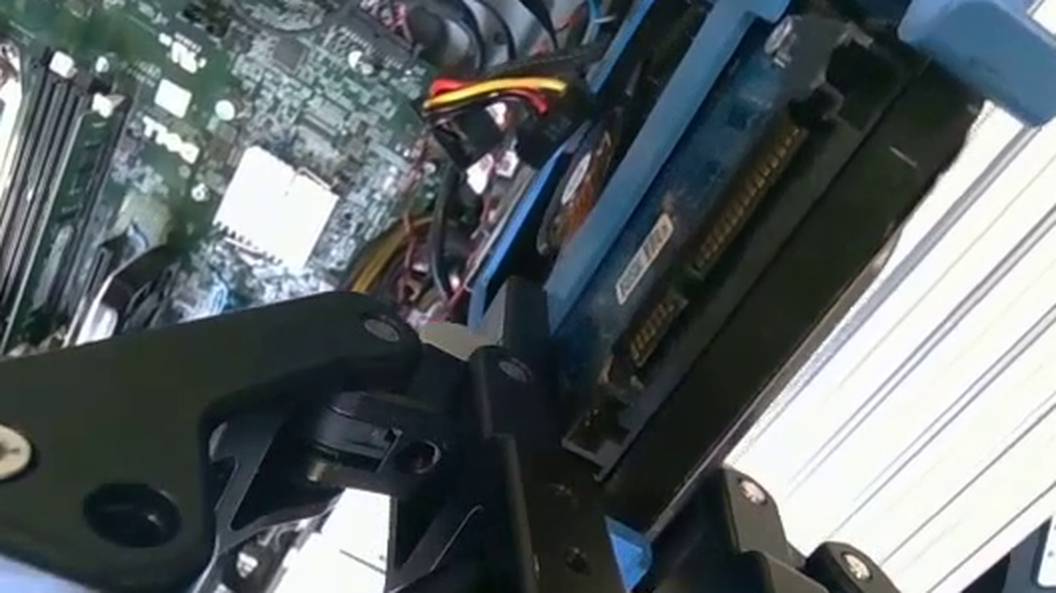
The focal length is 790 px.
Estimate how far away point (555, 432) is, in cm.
10.1
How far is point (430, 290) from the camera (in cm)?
31.3
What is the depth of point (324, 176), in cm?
35.9
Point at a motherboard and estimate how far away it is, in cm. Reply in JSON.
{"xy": [206, 112], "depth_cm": 34.8}
